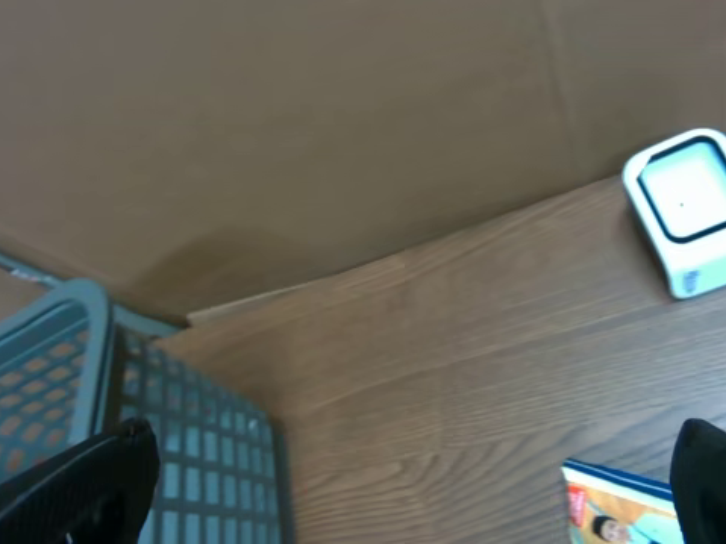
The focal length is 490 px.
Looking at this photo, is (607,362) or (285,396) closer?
(607,362)

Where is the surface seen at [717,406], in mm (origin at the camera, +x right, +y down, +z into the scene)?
(296, 113, 383)

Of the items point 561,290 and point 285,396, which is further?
point 285,396

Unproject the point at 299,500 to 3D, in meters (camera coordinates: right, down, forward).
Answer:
(-0.068, 0.251, 0.546)

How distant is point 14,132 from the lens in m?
0.50

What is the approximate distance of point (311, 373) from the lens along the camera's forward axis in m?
0.62

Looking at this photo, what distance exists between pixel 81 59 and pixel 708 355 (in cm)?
59.2

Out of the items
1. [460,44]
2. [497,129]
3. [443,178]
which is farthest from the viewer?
[443,178]

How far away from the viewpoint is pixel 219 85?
44.8 centimetres

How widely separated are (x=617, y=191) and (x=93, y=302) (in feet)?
1.69

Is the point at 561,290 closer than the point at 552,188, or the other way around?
the point at 561,290

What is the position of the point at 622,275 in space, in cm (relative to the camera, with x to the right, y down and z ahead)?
(26.1, 0.3, 47.4)

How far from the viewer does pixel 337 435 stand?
0.56 m

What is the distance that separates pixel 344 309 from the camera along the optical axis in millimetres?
638

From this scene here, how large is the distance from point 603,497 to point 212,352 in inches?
21.44

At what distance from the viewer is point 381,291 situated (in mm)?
623

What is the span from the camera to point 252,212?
23.61 inches

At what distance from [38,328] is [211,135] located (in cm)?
23.0

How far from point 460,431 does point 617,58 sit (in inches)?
14.96

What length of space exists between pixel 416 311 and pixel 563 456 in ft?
0.74

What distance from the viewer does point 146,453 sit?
0.295 ft

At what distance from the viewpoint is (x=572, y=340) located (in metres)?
0.47

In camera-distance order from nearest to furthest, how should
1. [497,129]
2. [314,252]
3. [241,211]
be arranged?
[497,129]
[241,211]
[314,252]
